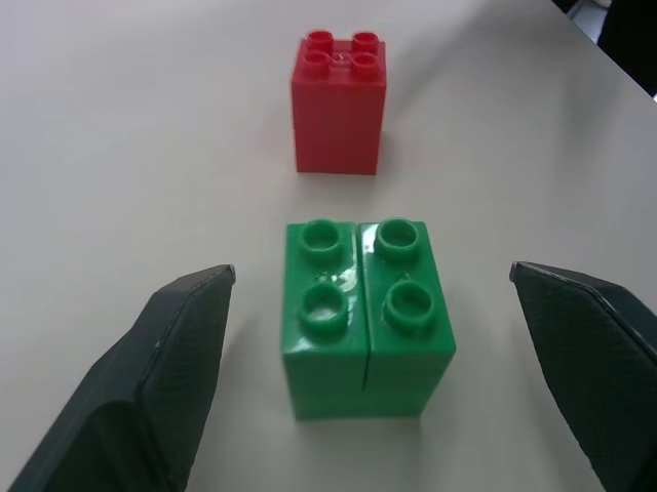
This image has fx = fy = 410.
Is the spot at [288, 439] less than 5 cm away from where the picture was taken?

nope

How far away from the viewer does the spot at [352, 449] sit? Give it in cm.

9.2 cm

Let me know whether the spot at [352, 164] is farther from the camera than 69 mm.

yep

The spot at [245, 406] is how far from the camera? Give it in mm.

97 mm

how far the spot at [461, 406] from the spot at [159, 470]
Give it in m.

0.067 m

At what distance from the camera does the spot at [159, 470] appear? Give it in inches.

2.5 in

